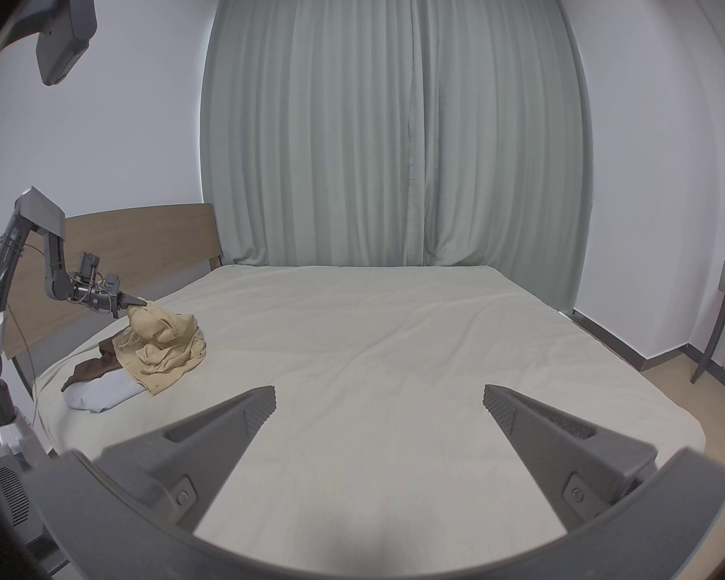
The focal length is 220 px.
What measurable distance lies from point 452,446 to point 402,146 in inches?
57.49

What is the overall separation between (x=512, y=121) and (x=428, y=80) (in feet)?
1.95

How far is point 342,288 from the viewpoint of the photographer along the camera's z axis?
1085mm

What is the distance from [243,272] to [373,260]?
2.872 ft

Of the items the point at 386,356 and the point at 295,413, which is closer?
the point at 295,413

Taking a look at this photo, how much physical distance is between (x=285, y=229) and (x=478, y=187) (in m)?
1.32

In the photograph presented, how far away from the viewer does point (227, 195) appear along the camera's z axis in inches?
53.41

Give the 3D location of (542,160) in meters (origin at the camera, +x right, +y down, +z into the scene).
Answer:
(1.164, -0.835, 1.033)

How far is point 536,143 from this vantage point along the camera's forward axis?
3.328ft

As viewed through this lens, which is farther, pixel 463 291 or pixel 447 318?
pixel 463 291

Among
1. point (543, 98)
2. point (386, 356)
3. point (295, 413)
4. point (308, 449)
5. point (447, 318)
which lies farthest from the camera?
point (543, 98)

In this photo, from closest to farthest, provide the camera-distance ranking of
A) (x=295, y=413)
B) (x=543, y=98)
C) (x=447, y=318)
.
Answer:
1. (x=295, y=413)
2. (x=447, y=318)
3. (x=543, y=98)

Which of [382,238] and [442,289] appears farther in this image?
[382,238]

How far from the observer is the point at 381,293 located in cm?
99.8

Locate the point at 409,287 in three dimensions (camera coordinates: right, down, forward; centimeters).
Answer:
(22.8, -1.0, 105.4)

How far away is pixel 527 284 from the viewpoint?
1364mm

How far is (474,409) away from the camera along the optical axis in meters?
0.38

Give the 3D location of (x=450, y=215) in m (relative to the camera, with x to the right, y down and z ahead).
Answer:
(0.556, -0.468, 1.299)

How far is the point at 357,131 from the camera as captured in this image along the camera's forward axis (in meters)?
1.17

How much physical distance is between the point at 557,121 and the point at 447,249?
124.2 cm

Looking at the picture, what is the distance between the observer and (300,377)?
50.7cm

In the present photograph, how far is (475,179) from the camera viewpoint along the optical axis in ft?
3.89

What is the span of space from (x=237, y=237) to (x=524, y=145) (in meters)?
2.07
